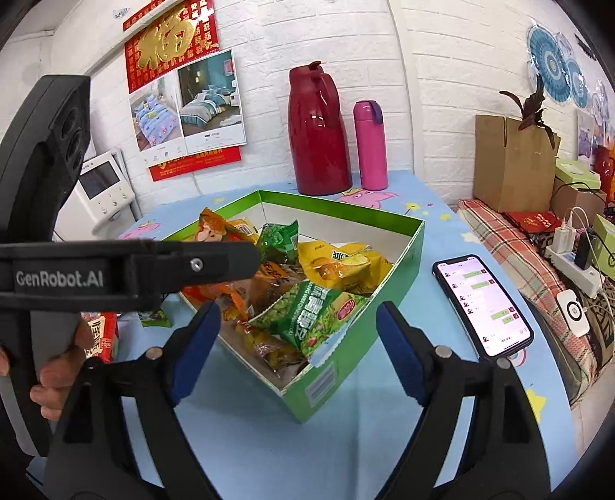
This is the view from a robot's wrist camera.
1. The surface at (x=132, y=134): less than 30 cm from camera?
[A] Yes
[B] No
B
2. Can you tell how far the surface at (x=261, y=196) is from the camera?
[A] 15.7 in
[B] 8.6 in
A
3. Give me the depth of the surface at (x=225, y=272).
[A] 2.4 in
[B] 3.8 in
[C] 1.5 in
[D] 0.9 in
B
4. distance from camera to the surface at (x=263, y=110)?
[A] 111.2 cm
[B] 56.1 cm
B
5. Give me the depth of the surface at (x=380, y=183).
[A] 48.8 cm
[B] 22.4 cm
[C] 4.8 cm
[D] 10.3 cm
A
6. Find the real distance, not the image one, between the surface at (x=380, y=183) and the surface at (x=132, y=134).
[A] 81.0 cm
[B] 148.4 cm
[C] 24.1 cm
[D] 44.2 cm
A
